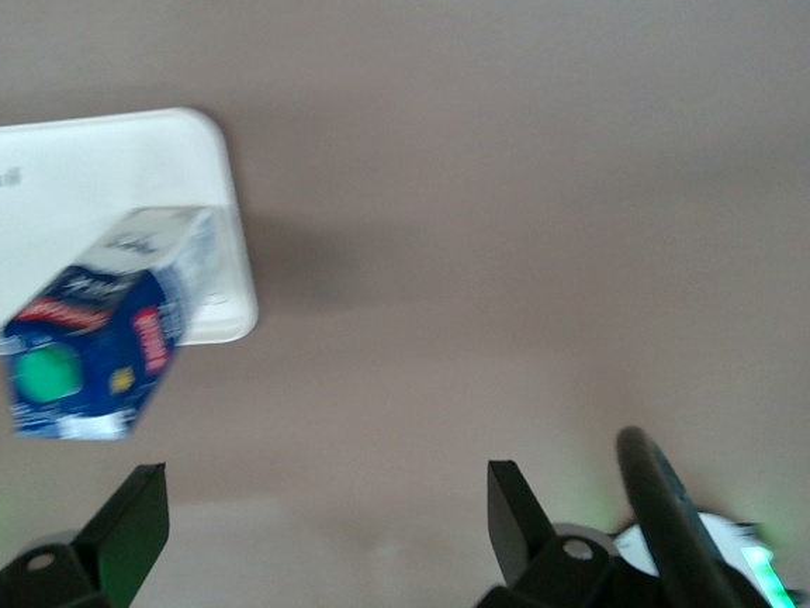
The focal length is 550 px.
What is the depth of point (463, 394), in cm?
55.3
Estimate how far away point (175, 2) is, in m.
0.408
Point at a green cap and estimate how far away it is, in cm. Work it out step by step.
Position in the image: (48, 372)
Opposite edges: (39, 349), (56, 398)
Span in pixels = √((56 − 39)² + (398 − 349)²) = 52 px
True span ≈ 3.0 cm
Distance from the camera = focal length × true span / span in pixels = 550 × 3.0 / 52 = 31.7 cm
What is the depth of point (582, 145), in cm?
44.0
